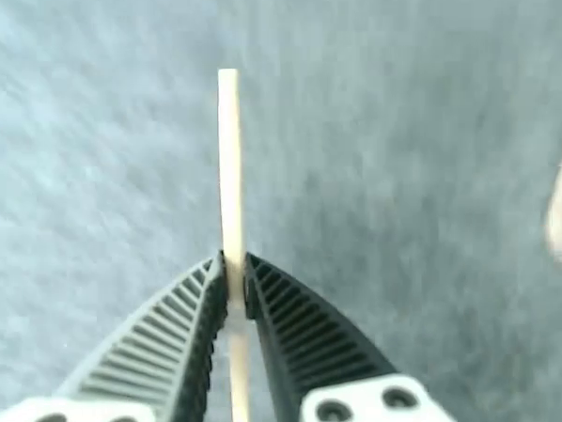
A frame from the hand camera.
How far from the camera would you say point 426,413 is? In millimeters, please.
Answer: 73
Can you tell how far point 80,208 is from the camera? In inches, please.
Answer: 6.9
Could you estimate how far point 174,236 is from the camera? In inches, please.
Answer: 6.9
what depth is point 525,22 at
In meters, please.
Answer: 0.178
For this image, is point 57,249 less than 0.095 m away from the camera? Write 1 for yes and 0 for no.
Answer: 0
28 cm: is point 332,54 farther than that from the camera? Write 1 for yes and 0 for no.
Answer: 0
